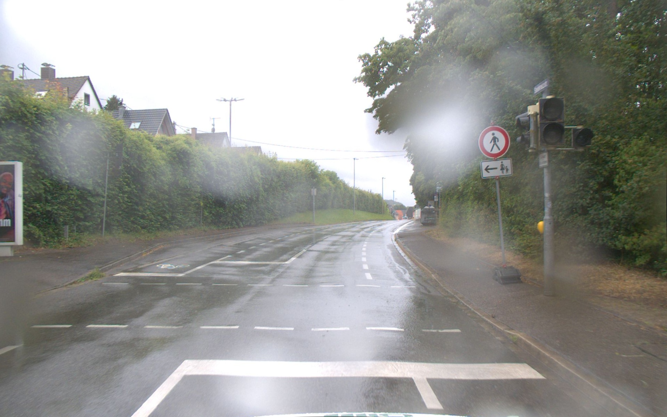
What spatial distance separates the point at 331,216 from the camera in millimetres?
61110

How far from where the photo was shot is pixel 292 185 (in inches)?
1866

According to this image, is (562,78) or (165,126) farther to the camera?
(165,126)

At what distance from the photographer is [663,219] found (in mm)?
9706

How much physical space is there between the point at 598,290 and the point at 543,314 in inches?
74.7

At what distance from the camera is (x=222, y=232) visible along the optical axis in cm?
3132

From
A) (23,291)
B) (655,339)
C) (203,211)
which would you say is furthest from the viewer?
(203,211)

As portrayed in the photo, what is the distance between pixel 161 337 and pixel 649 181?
775 centimetres

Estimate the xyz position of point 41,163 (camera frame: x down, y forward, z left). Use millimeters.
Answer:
(-1115, 15809, 8398)

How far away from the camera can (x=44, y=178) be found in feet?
51.3

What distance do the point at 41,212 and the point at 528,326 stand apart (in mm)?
13967

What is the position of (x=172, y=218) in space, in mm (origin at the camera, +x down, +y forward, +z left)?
(572, 26032, 7739)

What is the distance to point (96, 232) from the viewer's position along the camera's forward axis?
19.7 meters

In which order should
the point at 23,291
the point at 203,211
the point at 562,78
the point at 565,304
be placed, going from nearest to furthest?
the point at 565,304 → the point at 23,291 → the point at 562,78 → the point at 203,211

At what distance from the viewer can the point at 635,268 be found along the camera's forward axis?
33.6 ft

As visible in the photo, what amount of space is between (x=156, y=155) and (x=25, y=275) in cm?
1249

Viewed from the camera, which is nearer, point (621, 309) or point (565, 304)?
point (621, 309)

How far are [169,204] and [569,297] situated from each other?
65.8 feet

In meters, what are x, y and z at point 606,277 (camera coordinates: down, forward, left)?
(1.21, 9.79, -4.68)

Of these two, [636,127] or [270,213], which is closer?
[636,127]

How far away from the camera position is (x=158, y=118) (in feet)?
200

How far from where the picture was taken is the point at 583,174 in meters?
10.3

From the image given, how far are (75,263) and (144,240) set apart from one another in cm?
900
